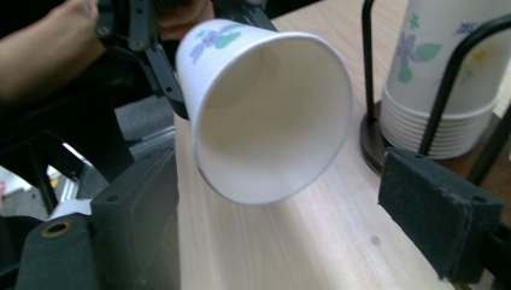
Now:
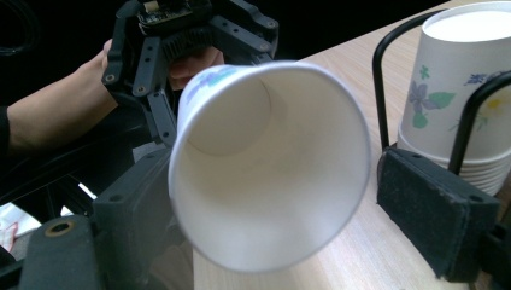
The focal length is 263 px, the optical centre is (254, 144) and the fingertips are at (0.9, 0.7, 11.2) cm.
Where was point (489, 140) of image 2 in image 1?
[471, 95]
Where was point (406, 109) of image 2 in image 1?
[393, 64]
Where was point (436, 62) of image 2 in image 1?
[428, 9]
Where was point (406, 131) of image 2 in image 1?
[391, 86]
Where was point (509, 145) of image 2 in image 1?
[489, 100]
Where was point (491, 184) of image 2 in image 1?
[467, 140]
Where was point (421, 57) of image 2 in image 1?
[412, 5]
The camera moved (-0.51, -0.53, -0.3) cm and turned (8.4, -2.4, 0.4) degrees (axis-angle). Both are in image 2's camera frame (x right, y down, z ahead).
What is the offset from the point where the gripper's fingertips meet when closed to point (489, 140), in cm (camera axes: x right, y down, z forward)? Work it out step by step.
Same point in image 1: (471, 95)
Lens distortion: small
With the camera's turn undone = (471, 95) rotated by (-8.4, 2.4, -0.4) degrees = (486, 131)
Disparity in y = 131 - 140 = -9 px, too small to triangulate
Depth by eye: about 15.8 cm
Right of the camera: about 14.3 cm
Down from the camera: about -0.2 cm
From the fingertips = (right, down, depth) - fingertips = (14.3, -0.2, 15.8) - (0.9, 0.7, 11.2) = (13.4, -0.9, 4.6) cm
Is that point where the fingertips would close? no
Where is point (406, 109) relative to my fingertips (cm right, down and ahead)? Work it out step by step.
Same point in image 1: (393, 64)
Lens distortion: small
With the camera's turn undone = (393, 64) rotated by (-8.4, 2.4, -0.4) degrees = (402, 102)
Disparity in y = 102 - 109 = -7 px, too small to triangulate
Depth by eye: about 19.0 cm
Right of the camera = (x - centre x) * depth / focal length = (406 - 254) * 19.0 / 263 = 11.0 cm
Down from the camera = (y - centre y) * depth / focal length = (109 - 144) * 19.0 / 263 = -2.5 cm
From the fingertips = (right, down, depth) - fingertips = (11.0, -2.5, 19.0) - (0.9, 0.7, 11.2) = (10.1, -3.2, 7.8) cm
Is that point where the fingertips would close? no
